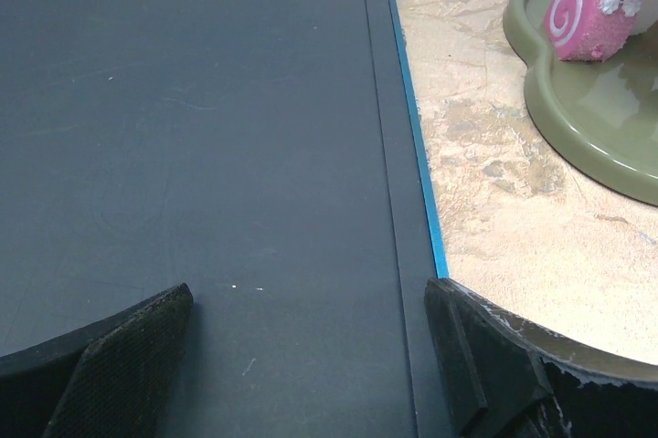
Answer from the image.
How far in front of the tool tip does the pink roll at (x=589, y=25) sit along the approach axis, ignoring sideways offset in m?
Approx. 0.192 m.
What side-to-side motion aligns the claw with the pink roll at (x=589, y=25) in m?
Right: 0.179 m.
